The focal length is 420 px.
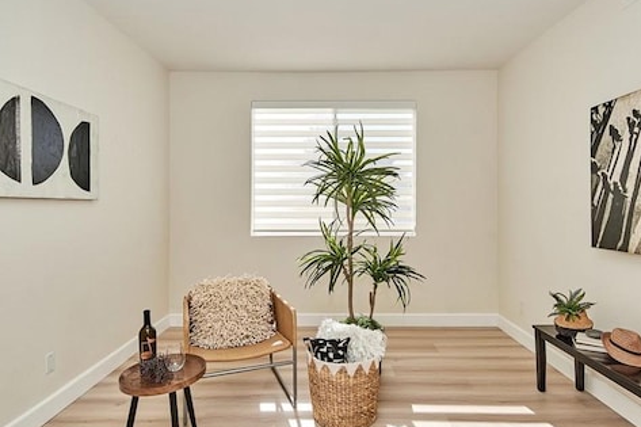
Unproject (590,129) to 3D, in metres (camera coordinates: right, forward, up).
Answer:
(1.83, 2.79, 0.57)

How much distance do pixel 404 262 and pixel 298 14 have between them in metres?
2.58

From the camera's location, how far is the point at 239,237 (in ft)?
14.5

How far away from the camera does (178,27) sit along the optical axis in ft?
10.7

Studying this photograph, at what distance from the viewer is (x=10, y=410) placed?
2.25m

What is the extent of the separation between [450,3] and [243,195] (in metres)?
2.64

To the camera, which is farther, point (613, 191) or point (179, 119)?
point (179, 119)

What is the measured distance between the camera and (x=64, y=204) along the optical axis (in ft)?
8.83

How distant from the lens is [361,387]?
7.70 feet

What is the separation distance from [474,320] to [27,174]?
4032 mm

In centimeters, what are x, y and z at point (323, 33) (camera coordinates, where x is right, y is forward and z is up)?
(2, 332, 145)

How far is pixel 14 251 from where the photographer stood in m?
2.27

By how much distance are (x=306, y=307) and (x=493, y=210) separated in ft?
7.22

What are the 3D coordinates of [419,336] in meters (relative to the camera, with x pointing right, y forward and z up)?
(0.96, 4.04, -1.19)

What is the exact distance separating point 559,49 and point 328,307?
3100 millimetres

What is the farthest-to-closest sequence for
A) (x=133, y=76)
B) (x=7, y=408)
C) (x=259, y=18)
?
1. (x=133, y=76)
2. (x=259, y=18)
3. (x=7, y=408)

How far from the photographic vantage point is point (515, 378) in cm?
306

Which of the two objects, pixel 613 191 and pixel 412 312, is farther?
pixel 412 312

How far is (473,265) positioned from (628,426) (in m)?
2.07

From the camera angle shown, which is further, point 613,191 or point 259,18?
point 259,18

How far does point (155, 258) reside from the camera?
13.3 feet

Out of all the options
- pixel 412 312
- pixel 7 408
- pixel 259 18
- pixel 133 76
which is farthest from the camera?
pixel 412 312

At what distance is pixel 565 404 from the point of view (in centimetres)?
266
